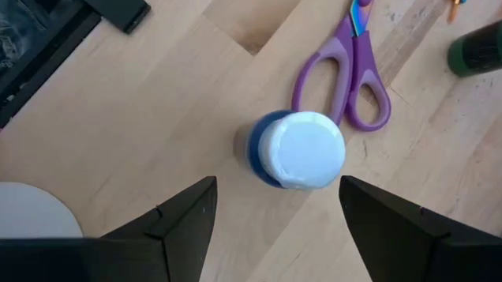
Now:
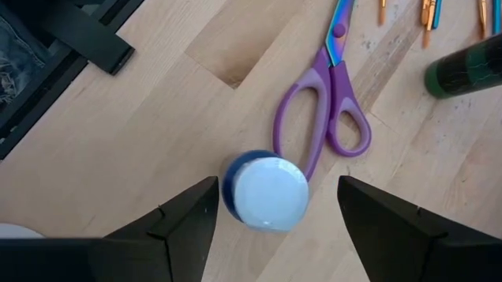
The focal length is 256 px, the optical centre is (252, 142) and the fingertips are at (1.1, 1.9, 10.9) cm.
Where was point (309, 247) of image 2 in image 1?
[321, 221]
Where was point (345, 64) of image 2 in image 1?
[369, 34]
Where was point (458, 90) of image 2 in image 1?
[484, 67]
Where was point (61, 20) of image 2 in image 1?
out of view
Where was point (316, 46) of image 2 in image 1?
[339, 14]
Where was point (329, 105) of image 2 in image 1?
[350, 76]
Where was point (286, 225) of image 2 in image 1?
[319, 183]
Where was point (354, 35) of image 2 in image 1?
[378, 5]
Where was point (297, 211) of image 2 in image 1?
[333, 171]
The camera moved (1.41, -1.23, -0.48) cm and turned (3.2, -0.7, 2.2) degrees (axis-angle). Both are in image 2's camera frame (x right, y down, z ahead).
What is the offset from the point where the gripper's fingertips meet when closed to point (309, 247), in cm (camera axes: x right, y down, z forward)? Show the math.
Same point in image 1: (321, 221)
Lens distortion: small
Corrected for the turn = (321, 221) rotated by (-3.2, 0.7, -2.2) degrees = (329, 234)
Parallax in x = 329 - 309 = 20 px
Pixels from centre = 329 - 252 = 77 px
Depth = (focal length * move right - pixels from centre * move ahead) / parallax = (256 * 1.41 - 77 * (-0.48)) / 20 = (360.96 - (-36.96)) / 20 = 397.92 / 20 = 19.9 cm
Right of the camera = (x - centre x) * depth / focal length = (309 - 252) * 19.9 / 256 = 4.4 cm
Down from the camera = (y - centre y) * depth / focal length = (247 - 142) * 19.9 / 256 = 8.2 cm
From the fingertips = (right, down, depth) - fingertips = (4.4, 8.2, 19.9) - (1.1, 1.9, 10.9) = (3.3, 6.3, 9.0) cm
Between the fingers? no
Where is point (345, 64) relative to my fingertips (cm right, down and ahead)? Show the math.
Same point in image 1: (369, 34)
Lens distortion: small
Corrected for the turn = (369, 34) rotated by (-3.2, 0.7, -2.2) degrees = (366, 46)
Parallax in x = 366 - 345 = 21 px
Pixels from centre = 366 - 252 = 114 px
Depth = (focal length * move right - pixels from centre * move ahead) / parallax = (256 * 1.41 - 114 * (-0.48)) / 21 = (360.96 - (-54.72)) / 21 = 415.68 / 21 = 19.8 cm
Right of the camera = (x - centre x) * depth / focal length = (345 - 252) * 19.8 / 256 = 7.2 cm
Down from the camera = (y - centre y) * depth / focal length = (64 - 142) * 19.8 / 256 = -6.0 cm
From the fingertips = (right, down, depth) - fingertips = (7.2, -6.0, 19.8) - (1.1, 1.9, 10.9) = (6.1, -7.9, 8.9) cm
Between the fingers? no
